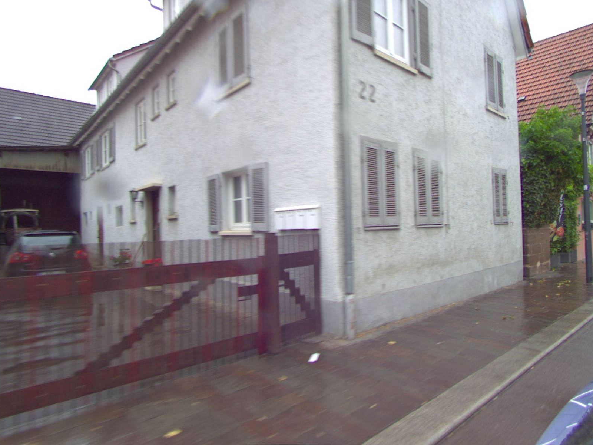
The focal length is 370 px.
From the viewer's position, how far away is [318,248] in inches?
192

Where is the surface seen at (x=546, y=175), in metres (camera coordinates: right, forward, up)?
(6.59, 9.85, 1.20)

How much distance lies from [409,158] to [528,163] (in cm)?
583

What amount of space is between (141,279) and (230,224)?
3.71m

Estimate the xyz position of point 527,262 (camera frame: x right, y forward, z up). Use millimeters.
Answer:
(6265, 10146, -1036)

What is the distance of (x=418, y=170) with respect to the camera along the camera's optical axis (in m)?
6.08

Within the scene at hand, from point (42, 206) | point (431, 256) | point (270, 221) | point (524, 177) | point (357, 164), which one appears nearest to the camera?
point (357, 164)

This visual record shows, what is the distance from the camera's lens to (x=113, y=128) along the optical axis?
42.0ft

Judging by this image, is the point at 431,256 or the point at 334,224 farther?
the point at 431,256

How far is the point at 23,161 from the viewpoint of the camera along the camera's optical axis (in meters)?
16.1

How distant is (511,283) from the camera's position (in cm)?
866

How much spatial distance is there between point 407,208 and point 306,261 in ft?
6.73

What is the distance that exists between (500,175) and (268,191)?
5.78 meters

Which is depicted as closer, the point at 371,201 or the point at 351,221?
the point at 351,221

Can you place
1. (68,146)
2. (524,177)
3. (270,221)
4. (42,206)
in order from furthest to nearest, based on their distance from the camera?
(42,206), (68,146), (524,177), (270,221)

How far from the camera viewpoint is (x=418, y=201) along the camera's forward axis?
6048mm

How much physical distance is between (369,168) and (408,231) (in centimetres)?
130

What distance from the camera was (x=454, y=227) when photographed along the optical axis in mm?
6879

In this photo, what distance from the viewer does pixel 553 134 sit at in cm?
982

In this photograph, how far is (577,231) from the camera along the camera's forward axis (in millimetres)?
14474

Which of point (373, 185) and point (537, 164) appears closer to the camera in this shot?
point (373, 185)

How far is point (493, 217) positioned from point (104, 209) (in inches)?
514

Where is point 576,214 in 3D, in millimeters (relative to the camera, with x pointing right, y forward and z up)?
(10885, 14582, 290)
